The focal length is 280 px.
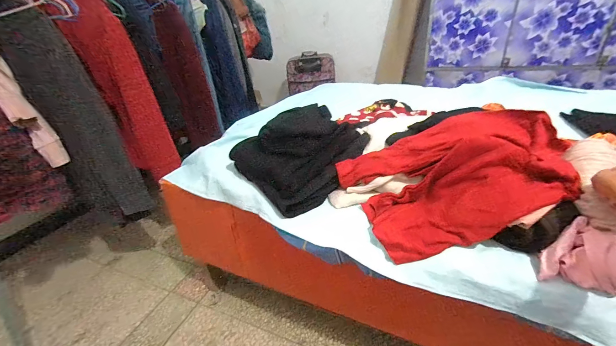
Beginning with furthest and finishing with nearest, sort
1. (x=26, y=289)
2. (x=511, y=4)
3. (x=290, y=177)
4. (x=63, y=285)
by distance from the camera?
(x=511, y=4) > (x=63, y=285) > (x=26, y=289) > (x=290, y=177)

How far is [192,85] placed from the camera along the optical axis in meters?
1.325

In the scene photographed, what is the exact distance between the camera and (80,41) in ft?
2.726

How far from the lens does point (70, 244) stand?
99.4cm

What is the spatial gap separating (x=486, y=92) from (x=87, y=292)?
1.974 m

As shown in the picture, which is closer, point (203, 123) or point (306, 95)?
point (203, 123)

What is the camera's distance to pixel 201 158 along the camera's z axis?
815mm

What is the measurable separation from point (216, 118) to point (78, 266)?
83.2 centimetres

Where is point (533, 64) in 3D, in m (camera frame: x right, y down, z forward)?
(1.289, -0.620, 1.610)

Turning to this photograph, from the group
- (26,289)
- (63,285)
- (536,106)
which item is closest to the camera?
(26,289)

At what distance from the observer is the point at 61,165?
0.827m

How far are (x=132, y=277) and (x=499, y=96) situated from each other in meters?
1.894

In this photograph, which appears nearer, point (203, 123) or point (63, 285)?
point (63, 285)

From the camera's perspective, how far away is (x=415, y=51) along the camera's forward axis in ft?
6.956

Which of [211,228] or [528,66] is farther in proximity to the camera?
[528,66]

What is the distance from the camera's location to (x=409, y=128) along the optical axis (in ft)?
2.487

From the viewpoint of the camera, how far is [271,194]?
66.2 cm

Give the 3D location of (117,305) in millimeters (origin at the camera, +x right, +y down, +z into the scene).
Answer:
(-736, 512, 1090)

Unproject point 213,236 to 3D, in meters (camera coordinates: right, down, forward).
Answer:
(-0.343, 0.230, 1.025)

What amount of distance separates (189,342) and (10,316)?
1.676 ft

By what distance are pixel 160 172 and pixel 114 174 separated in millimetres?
167

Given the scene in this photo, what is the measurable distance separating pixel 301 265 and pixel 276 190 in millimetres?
489

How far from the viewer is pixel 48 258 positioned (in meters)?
0.911
